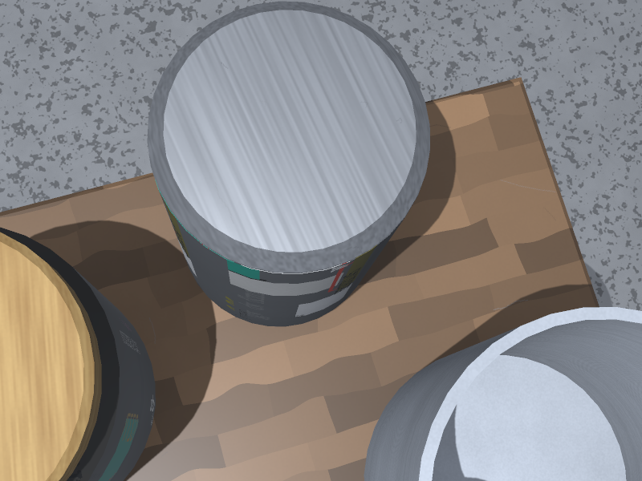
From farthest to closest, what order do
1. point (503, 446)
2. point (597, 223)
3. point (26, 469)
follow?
point (597, 223) → point (503, 446) → point (26, 469)

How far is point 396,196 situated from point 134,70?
1.129 meters

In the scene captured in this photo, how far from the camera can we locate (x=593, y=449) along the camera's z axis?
0.335 metres

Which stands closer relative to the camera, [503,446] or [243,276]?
[243,276]

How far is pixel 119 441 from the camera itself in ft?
0.840

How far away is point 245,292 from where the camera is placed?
10.46 inches

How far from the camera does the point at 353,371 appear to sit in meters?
0.339

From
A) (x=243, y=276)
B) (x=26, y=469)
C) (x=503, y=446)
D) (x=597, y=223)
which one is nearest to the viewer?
(x=26, y=469)

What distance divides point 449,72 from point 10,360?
116.6 centimetres

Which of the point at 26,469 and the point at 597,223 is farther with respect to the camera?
the point at 597,223

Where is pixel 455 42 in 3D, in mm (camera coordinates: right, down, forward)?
(182, -268, 1340)

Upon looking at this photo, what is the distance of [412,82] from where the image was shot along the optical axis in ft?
0.765

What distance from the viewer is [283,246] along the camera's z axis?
0.726 feet

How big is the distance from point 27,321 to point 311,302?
0.287 ft

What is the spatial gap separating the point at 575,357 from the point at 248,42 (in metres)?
0.149

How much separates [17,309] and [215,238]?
0.154 feet

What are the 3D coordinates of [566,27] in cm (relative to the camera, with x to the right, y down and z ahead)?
(33.5, -29.1, 135.5)

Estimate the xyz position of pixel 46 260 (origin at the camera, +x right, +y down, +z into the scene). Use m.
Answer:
(-0.067, 0.005, 0.241)

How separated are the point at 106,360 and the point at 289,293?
0.163 feet

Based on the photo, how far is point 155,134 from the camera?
227mm

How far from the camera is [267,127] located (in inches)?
8.92

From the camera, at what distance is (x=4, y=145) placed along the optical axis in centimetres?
127.2

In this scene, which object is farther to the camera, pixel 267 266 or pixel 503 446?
pixel 503 446
